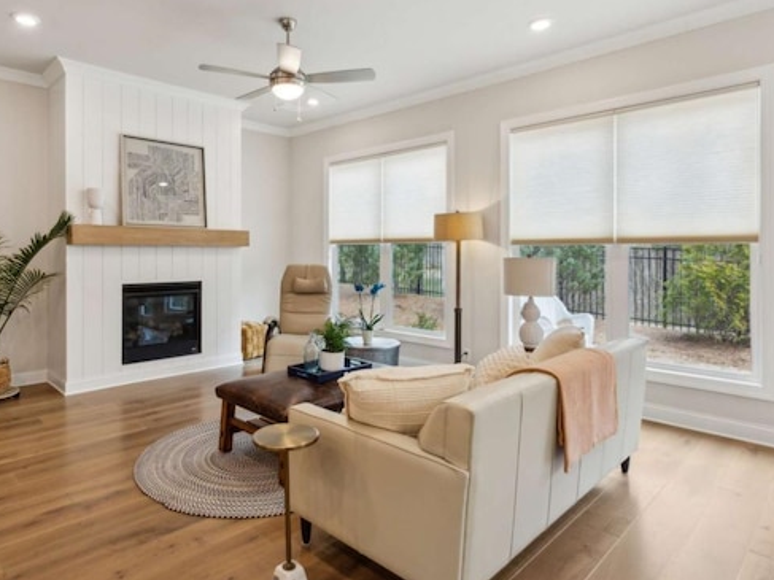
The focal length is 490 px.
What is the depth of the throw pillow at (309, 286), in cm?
488.3
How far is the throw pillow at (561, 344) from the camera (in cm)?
241.0
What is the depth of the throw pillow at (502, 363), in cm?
237.7
